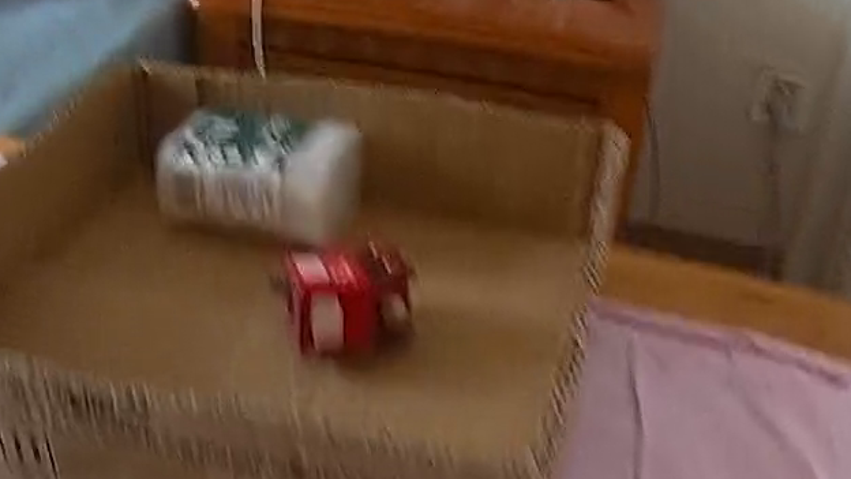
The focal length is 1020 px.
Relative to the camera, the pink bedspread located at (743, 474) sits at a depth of 381 millimeters.
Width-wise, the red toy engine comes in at 47 millimeters.
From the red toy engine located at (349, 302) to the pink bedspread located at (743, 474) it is 170 millimeters.
